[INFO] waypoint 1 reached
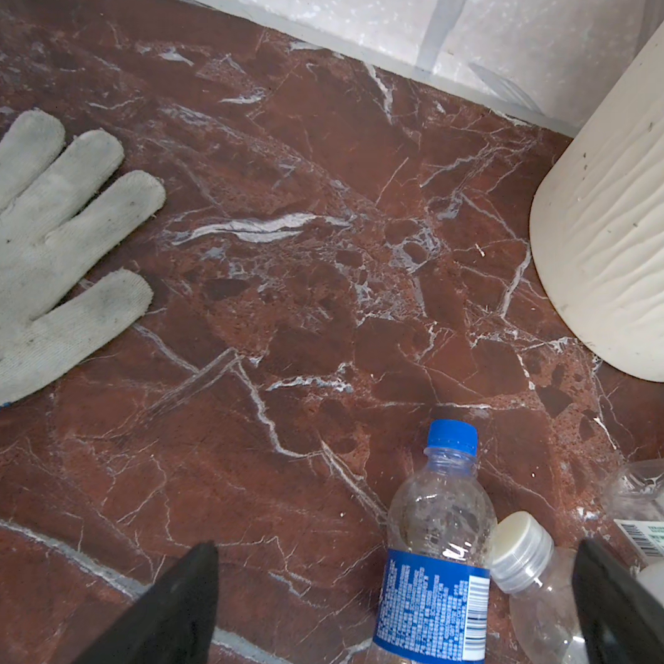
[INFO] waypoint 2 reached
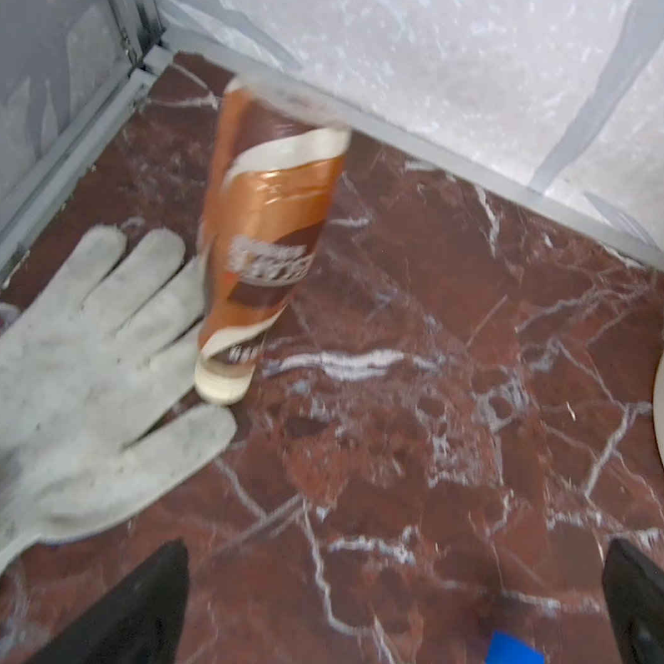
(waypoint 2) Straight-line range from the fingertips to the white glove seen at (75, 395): 24.2 cm.
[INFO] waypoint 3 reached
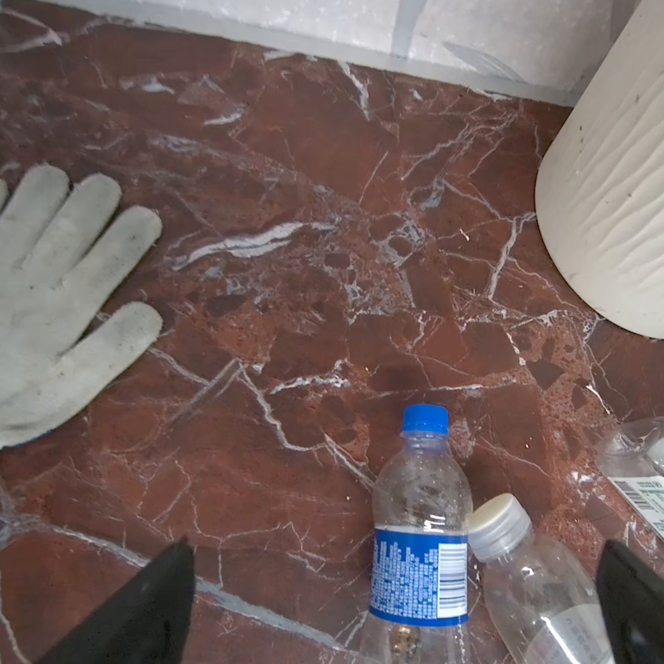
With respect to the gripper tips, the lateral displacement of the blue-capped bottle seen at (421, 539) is 1.7 cm to the right.
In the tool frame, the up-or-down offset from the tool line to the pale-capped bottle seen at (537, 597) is 15.2 cm down.
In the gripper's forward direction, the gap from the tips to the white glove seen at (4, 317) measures 18.5 cm.
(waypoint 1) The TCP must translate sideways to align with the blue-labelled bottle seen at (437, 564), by 2.3 cm to the right.
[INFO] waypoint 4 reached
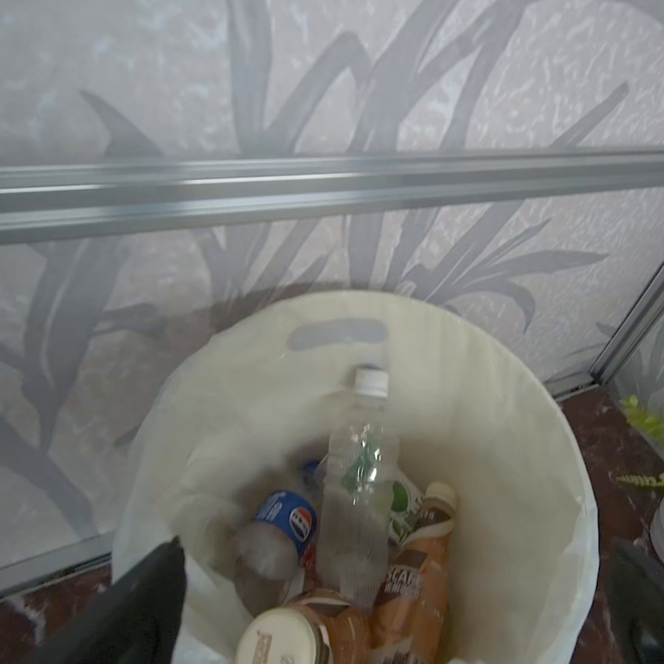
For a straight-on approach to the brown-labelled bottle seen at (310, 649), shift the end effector 3.5 cm to the left and 10.7 cm down.
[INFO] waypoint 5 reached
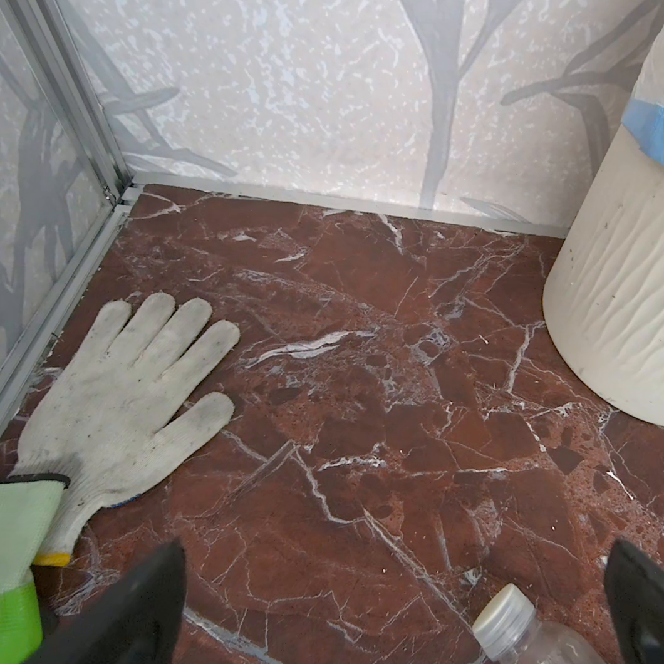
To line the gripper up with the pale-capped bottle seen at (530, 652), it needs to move 8.4 cm to the right.
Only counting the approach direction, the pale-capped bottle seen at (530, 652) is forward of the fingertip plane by 8.3 cm.
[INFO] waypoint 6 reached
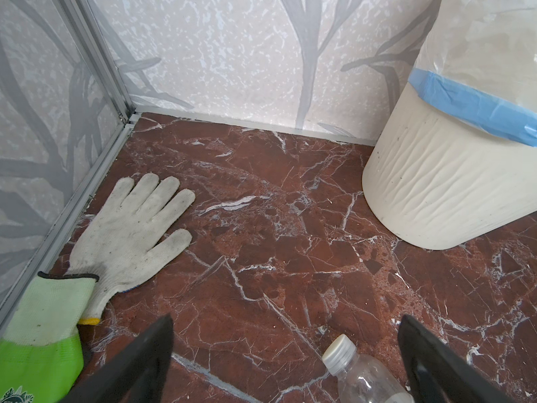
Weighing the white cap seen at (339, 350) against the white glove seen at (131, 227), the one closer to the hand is the white cap.
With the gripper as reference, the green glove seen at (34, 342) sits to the left.
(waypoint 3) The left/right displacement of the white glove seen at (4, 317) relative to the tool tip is 24.6 cm to the left.
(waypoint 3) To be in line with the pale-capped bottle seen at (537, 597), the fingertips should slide 8.4 cm to the right.
